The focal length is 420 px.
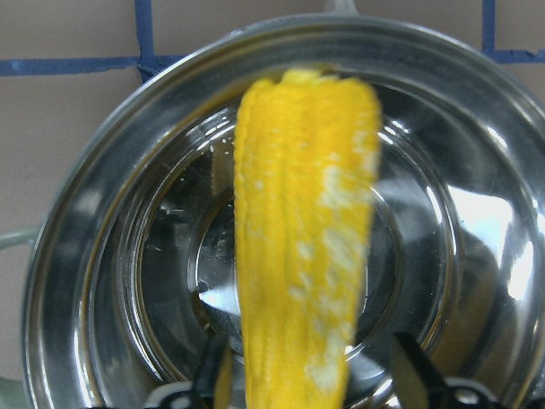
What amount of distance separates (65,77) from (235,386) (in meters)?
0.20

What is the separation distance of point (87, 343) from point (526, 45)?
32.3cm

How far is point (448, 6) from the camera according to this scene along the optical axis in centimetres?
27.5

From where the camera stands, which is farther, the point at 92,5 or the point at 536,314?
the point at 92,5

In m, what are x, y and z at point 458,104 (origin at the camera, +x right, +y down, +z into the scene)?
(0.083, -0.045, 0.186)

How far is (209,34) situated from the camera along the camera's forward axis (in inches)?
10.24

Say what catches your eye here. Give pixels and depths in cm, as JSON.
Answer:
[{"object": "corn", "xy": [302, 257], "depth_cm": 18.0}]

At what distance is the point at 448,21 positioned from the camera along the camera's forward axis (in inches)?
10.89

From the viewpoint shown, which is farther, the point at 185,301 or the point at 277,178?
the point at 185,301

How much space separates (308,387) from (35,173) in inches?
8.10

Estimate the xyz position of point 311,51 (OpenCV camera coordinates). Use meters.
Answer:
(0.016, -0.063, 0.172)

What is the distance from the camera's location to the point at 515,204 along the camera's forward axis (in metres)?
0.20

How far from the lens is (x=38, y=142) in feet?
0.85

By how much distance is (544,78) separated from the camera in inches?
11.49

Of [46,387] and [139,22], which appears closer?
[46,387]

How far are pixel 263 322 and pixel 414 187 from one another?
0.13 metres

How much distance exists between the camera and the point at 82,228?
156mm

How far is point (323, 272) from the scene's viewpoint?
0.18 m
